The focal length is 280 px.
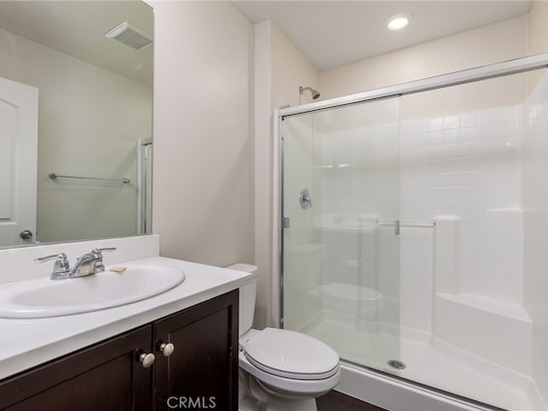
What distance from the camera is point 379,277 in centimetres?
203

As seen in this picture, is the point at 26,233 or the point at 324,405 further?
the point at 324,405

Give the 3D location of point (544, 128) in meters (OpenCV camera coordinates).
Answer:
(1.40, -0.40, 1.46)

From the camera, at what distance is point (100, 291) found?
947 millimetres

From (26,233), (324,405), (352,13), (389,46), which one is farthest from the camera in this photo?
(389,46)

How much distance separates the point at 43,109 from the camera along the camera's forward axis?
3.34 ft

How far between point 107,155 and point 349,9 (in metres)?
1.72

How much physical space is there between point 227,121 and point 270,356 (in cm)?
135

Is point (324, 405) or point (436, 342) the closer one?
point (324, 405)

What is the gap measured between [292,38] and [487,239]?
6.77ft

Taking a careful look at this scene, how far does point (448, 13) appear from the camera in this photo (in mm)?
1871

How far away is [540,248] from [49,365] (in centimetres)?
212

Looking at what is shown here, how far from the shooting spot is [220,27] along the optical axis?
1713 mm

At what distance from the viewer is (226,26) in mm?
1755

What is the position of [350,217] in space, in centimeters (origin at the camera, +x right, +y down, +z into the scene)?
(57, 9, 209)

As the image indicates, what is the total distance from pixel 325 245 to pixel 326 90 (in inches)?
58.3

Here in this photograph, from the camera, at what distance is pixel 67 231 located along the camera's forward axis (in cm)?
105

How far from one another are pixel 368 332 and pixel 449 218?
1034 mm

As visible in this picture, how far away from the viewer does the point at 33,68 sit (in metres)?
0.99

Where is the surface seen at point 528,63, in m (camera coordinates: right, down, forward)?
(1.10, -0.62, 1.22)

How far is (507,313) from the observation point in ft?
5.89

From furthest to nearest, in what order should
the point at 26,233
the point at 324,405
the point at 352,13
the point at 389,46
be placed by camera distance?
the point at 389,46, the point at 352,13, the point at 324,405, the point at 26,233

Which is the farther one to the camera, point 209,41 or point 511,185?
point 511,185
